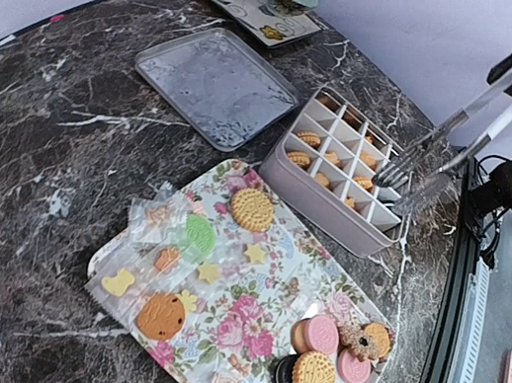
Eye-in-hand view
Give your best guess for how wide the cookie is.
49 mm.
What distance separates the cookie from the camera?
355 mm.
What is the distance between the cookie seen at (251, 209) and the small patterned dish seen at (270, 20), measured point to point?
418 mm.
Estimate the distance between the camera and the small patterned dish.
540 mm.
